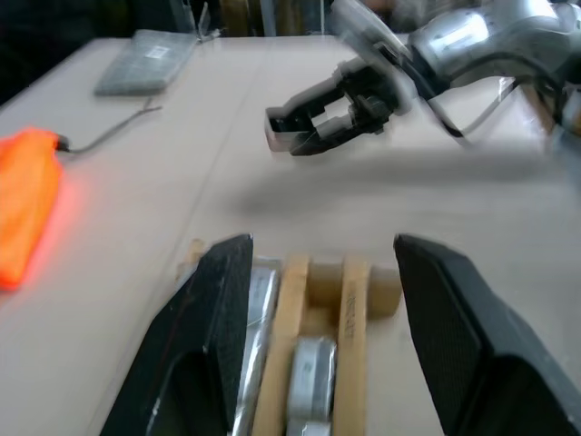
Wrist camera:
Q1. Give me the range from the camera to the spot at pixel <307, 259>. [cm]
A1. 27.1 cm

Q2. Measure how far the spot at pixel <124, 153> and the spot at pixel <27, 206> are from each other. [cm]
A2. 13.6 cm

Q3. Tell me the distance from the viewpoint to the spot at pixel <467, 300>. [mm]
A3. 67 mm

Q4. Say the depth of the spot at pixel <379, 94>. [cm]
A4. 31.8 cm

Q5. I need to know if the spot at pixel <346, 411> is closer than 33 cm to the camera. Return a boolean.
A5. true

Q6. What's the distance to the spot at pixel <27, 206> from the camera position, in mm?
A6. 338 mm

